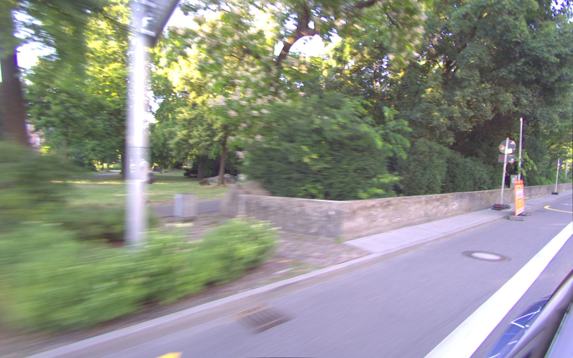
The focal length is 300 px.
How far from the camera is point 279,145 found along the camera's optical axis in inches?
316

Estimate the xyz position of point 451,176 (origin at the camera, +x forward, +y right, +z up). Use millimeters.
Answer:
(14193, 8084, -21)

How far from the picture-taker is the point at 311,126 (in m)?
7.81

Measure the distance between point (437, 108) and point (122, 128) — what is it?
3206 cm

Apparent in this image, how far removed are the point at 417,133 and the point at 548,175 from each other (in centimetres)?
1921

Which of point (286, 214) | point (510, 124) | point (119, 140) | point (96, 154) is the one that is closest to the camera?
point (286, 214)

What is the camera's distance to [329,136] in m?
7.46

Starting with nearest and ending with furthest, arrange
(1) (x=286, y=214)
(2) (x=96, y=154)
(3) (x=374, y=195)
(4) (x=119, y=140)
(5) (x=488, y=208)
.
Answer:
(1) (x=286, y=214), (3) (x=374, y=195), (5) (x=488, y=208), (2) (x=96, y=154), (4) (x=119, y=140)

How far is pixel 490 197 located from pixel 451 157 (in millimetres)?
2610

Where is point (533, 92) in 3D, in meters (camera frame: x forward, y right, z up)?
(14.07, 11.90, 3.81)

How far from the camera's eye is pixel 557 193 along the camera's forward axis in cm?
2345

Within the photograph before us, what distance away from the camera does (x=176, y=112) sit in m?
21.0

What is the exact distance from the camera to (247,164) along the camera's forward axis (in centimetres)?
808

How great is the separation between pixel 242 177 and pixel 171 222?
243 centimetres

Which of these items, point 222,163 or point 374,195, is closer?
point 374,195

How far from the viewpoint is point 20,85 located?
9607mm

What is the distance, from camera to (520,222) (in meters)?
9.41

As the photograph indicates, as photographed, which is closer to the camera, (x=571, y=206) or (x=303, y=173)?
(x=303, y=173)

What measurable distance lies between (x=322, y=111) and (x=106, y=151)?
2670 centimetres

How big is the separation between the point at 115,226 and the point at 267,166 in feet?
12.7

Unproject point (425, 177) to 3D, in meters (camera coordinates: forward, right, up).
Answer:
(11.59, 5.57, -0.08)

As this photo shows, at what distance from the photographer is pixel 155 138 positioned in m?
30.4

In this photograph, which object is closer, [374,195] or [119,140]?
[374,195]
